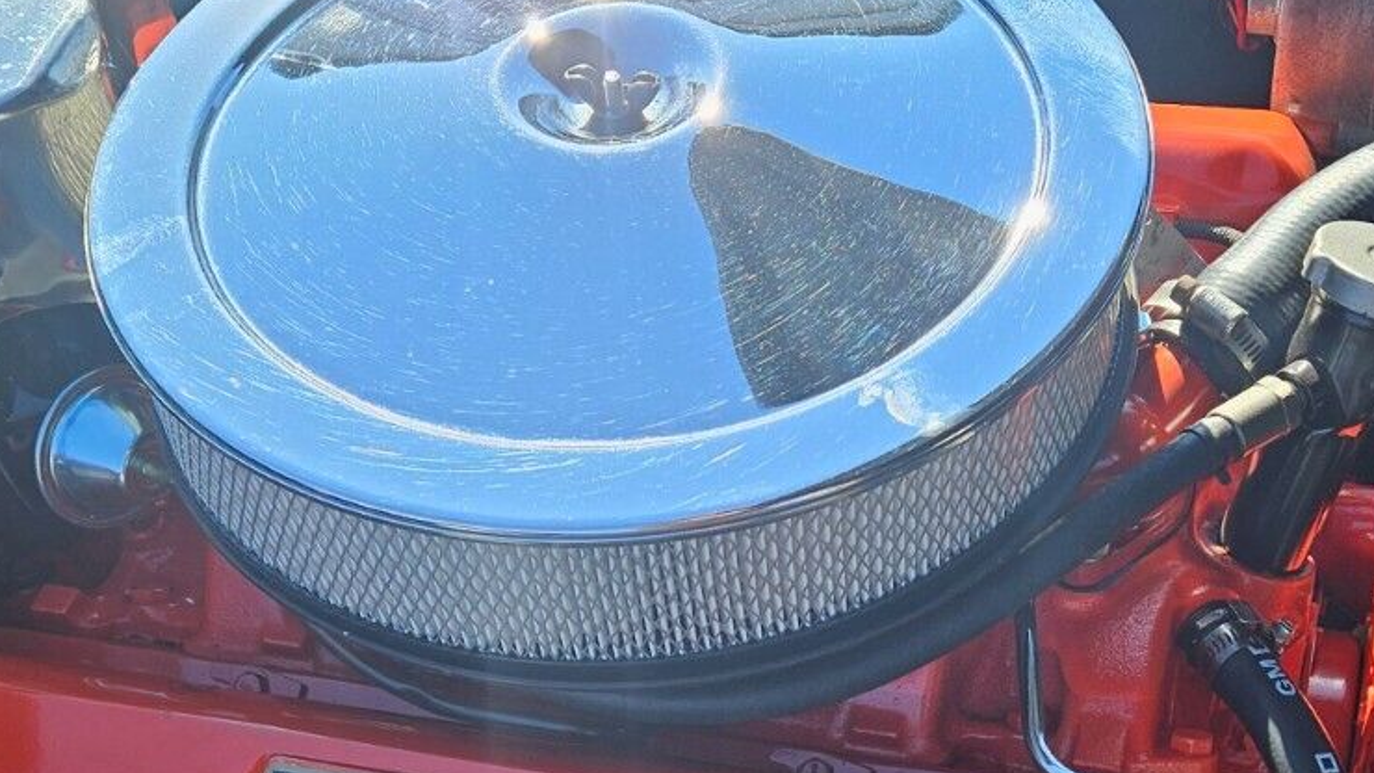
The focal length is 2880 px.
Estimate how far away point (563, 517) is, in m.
0.91
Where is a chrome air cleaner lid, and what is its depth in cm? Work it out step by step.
Pixel: (626, 249)
Edge pixels: (108, 313), (1142, 186)
Size in pixels = √((1142 - 108)² + (313 - 186)²) = 1042 px
Actual size ≈ 35.2 cm
Depth = focal length · actual size / size in pixels = 2880 · 35.2 / 1042 = 97.3 cm
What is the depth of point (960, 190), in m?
0.98
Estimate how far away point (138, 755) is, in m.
1.08
